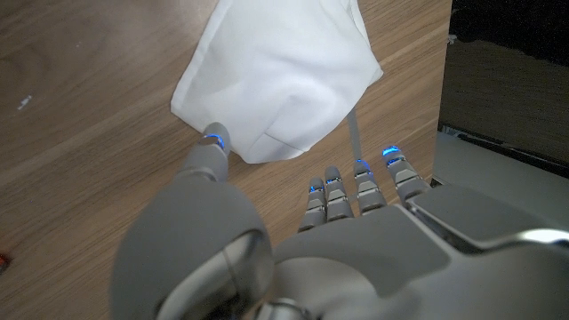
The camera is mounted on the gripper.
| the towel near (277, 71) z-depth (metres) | 0.239 |
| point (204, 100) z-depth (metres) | 0.241 |
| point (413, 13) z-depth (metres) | 0.314 |
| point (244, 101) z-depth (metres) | 0.242 |
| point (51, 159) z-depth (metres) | 0.230 |
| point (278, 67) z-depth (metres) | 0.237 |
